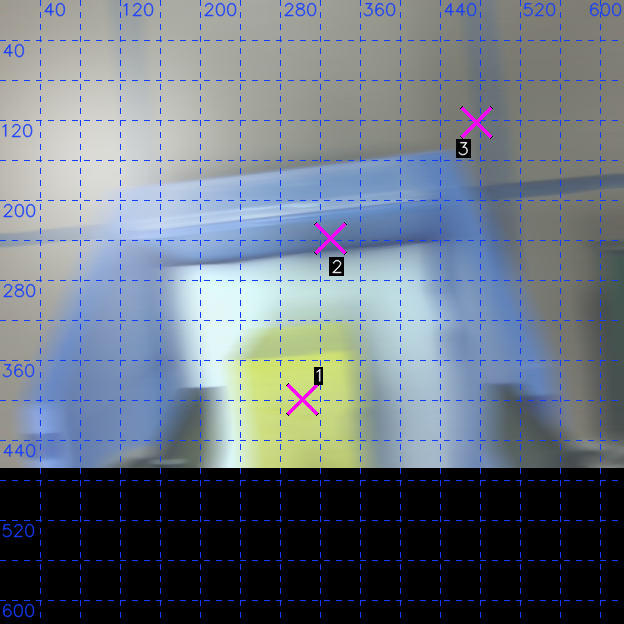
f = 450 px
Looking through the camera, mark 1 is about 22 cm away.
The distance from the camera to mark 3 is 30 cm.
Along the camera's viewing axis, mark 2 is 26 cm out.
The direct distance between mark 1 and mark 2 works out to 9 cm.
